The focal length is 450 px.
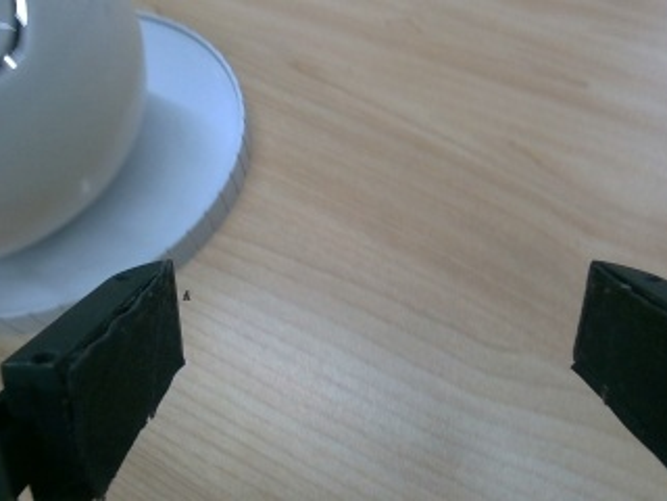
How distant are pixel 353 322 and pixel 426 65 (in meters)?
0.146

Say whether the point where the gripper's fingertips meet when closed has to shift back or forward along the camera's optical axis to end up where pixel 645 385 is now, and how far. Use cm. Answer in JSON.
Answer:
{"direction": "back", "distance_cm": 3.8}

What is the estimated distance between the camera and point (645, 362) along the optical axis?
0.074 m

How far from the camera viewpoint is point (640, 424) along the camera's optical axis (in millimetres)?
76

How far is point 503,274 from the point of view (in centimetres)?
17.9

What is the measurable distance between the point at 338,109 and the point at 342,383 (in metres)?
0.130

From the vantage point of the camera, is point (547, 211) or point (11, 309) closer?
point (11, 309)

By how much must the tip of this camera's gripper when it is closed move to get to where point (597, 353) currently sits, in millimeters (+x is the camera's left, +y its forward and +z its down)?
(-40, -26, 13)

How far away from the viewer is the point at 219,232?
0.610 feet

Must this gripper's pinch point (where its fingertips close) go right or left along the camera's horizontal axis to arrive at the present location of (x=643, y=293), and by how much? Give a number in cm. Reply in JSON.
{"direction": "right", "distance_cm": 4.2}

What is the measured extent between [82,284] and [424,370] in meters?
0.124

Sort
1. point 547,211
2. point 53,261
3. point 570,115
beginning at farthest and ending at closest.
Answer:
point 570,115 > point 547,211 > point 53,261

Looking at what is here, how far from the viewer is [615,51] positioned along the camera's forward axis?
0.795 feet

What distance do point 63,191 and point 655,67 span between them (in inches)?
11.15

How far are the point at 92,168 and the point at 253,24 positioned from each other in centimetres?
14.5

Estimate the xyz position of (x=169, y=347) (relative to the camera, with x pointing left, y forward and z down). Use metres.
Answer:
(0.032, 0.089, 0.019)

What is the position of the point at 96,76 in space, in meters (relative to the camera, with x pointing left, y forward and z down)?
(0.071, 0.136, -0.052)

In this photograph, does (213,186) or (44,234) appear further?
(213,186)

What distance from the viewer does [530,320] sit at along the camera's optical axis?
0.559 feet

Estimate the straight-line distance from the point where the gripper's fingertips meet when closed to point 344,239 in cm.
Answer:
7.4

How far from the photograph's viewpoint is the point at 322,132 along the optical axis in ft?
0.697

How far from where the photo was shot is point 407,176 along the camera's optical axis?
7.92 inches

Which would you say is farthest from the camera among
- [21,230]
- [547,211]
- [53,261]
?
[547,211]

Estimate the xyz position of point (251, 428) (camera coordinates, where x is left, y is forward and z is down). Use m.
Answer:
(0.027, 0.151, 0.059)

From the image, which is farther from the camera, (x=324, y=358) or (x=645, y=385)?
(x=324, y=358)

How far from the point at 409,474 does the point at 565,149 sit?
15.9 cm

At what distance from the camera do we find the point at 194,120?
199 millimetres
